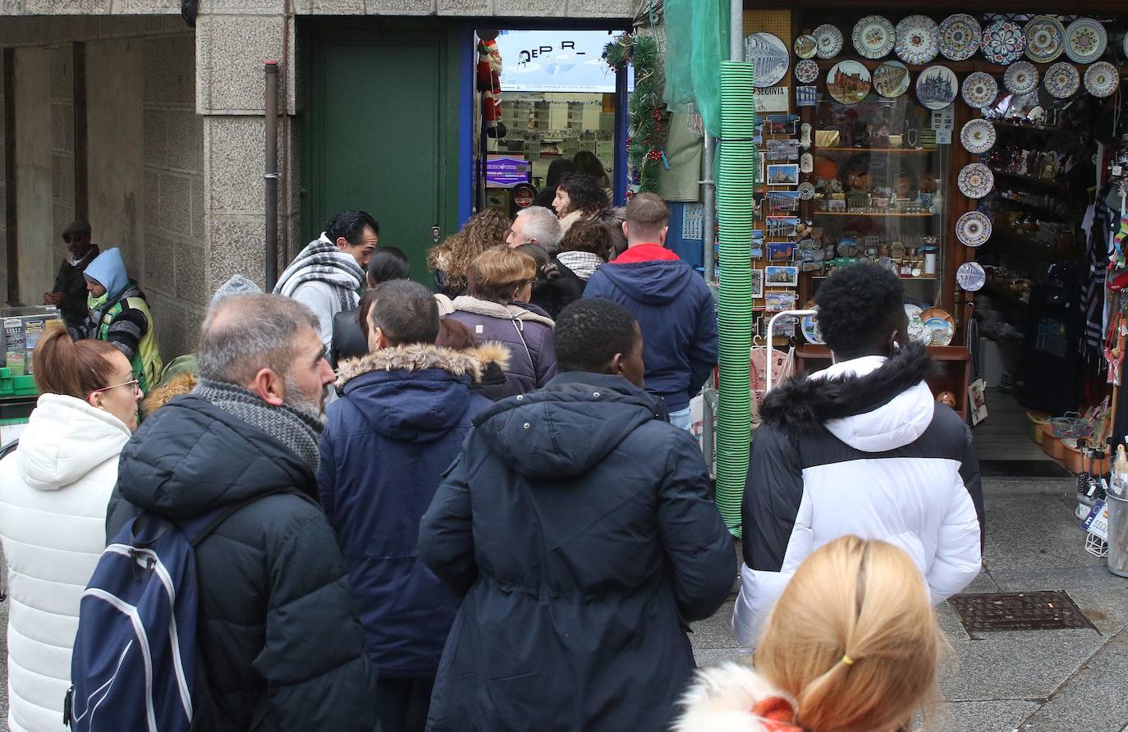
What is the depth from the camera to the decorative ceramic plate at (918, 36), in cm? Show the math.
Edge pixels: (916, 14), (915, 65)
Physical size across the line of sight ≈ 30.1 cm
Size in the image = √((916 - 915)² + (65 - 14)²) = 51 px
Focal length ≈ 1240 px
Depth = focal length × physical size / size in the image = 1240 × 30.1 / 51 = 731.8 cm
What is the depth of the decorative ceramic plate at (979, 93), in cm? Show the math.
Edge pixels: (980, 71), (980, 110)
Physical size across the line of sight ≈ 23.3 cm
Size in the image = 110 - 71 = 39 px
Depth = focal length × physical size / size in the image = 1240 × 23.3 / 39 = 740.8 cm
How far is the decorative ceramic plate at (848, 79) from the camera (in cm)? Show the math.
Edge pixels: (825, 82), (872, 82)
Physical size across the line of sight ≈ 27.7 cm
Size in the image = 872 - 825 = 47 px
Depth = focal length × physical size / size in the image = 1240 × 27.7 / 47 = 730.8 cm
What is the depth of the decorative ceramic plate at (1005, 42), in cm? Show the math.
Edge pixels: (1002, 19), (1002, 65)
Physical size across the line of sight ≈ 27.5 cm
Size in the image = 65 - 19 = 46 px
Depth = focal length × physical size / size in the image = 1240 × 27.5 / 46 = 741.3 cm
